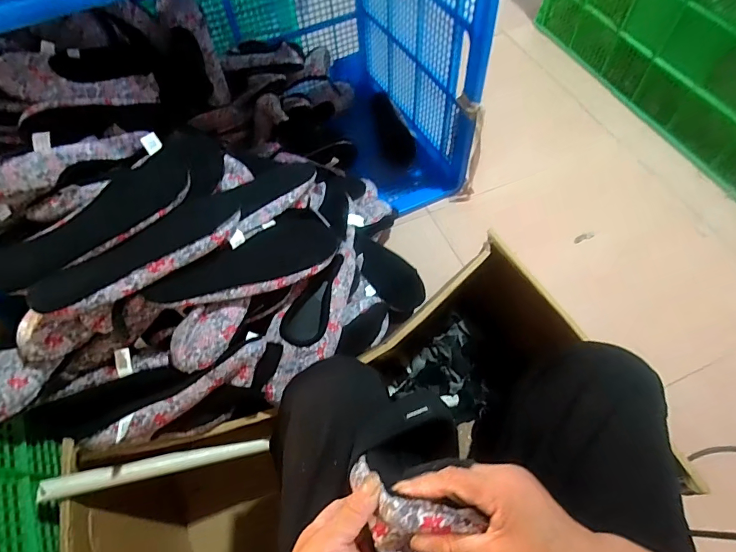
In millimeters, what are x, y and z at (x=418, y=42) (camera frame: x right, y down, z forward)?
(122, -565, 1032)

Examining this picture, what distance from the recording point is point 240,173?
0.712 metres

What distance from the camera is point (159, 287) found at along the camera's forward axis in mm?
543

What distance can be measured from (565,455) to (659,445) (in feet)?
0.362

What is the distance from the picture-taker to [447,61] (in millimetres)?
955

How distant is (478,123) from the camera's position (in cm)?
97.0

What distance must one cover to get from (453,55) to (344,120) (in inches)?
19.09

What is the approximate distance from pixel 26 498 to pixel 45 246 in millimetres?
330

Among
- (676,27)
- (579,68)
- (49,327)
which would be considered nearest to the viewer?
(49,327)

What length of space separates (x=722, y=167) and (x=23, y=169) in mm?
1588

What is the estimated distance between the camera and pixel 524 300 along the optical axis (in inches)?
26.99

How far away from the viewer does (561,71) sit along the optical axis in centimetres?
146.7

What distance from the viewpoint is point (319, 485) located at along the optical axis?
1.315 feet

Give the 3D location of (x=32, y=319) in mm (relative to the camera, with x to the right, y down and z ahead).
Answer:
(-423, 55, 537)

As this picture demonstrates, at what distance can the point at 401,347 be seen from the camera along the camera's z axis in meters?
0.877

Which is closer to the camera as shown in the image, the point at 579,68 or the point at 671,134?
the point at 671,134

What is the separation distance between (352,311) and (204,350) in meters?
0.228

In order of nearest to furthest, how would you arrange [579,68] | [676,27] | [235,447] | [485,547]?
[485,547] < [235,447] < [676,27] < [579,68]

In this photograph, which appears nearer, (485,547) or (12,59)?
(485,547)

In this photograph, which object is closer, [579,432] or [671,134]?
[579,432]

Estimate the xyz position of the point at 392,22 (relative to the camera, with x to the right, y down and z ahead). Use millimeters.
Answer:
(62, -654, 1100)

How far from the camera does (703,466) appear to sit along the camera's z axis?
2.619 feet

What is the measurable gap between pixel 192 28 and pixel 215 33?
0.088 metres
